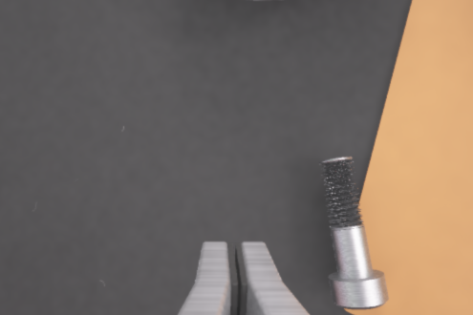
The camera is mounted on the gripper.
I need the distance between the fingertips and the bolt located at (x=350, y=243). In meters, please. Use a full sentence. The Euclidean distance from the gripper fingertips to the bolt located at (x=350, y=243) is 0.099 metres.
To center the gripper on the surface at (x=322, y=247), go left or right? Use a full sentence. Relative to the gripper, the surface at (x=322, y=247) is on the right.
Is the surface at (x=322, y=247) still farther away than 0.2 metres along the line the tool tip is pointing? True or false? false
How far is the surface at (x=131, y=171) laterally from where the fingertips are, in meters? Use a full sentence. Centering the tool tip on the surface at (x=131, y=171) calls for a sideways translation of 0.071 metres left.
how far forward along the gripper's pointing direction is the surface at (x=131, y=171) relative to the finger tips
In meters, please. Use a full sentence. The forward offset of the surface at (x=131, y=171) from the gripper's fingertips along the approach axis is 0.157 metres.
